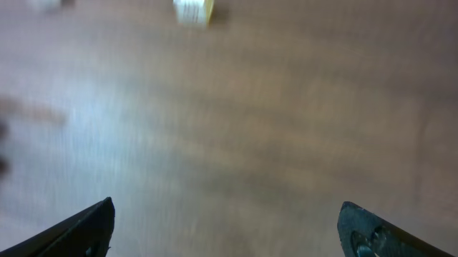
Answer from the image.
In the gripper frame, what's the up/down move from the current aim to the white cube @ [193, 10]? No need to be exact. 8 centimetres up
how far is the white cube @ [193, 10] in front of gripper along the direction its pointing
No need to be exact. 18 centimetres
What left-right shift would put the TCP in line with the white cube @ [193, 10]? No need to be exact. 3 centimetres to the left
